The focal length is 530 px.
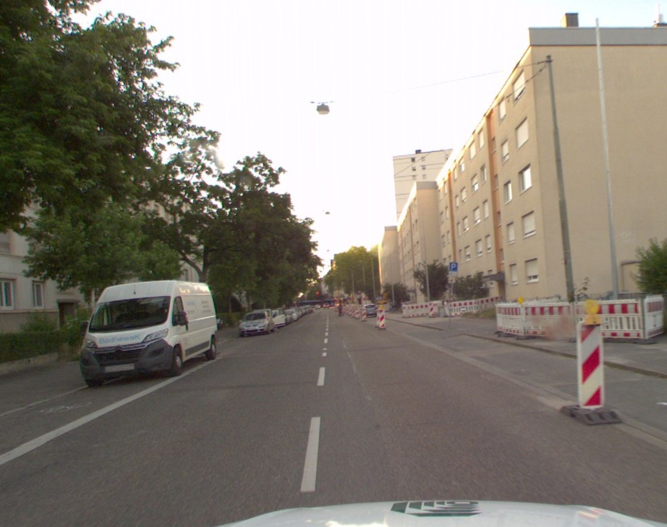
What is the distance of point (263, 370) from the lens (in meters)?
13.5

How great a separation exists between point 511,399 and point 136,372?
8794 mm

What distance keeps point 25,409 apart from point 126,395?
1.65 meters

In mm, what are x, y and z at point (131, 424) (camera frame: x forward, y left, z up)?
(7888, 2704, -2222)

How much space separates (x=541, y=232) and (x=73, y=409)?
25199mm

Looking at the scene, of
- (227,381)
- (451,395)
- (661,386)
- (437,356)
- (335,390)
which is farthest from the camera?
(437,356)

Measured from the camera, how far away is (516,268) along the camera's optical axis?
34.6m

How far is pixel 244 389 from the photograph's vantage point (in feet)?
34.1

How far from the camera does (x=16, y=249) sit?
33605 millimetres

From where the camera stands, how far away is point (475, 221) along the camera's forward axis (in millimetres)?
45984

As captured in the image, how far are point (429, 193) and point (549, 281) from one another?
39.4 metres

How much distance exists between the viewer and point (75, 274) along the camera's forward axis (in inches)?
879

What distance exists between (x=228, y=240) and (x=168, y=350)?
22128 mm

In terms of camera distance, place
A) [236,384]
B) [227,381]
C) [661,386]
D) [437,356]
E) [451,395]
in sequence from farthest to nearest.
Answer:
[437,356]
[227,381]
[236,384]
[451,395]
[661,386]

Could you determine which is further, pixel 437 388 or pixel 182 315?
pixel 182 315

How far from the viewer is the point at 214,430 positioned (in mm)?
7074

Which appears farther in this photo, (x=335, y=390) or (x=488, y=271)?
(x=488, y=271)

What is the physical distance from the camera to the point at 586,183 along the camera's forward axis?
1109 inches

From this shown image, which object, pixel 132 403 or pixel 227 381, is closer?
pixel 132 403

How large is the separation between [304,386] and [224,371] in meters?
3.99

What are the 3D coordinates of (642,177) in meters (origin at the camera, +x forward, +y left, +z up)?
(28.01, -17.60, 4.87)

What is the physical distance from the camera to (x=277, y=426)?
278 inches

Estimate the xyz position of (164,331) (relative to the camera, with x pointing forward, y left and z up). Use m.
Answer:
(13.51, 3.84, -1.63)
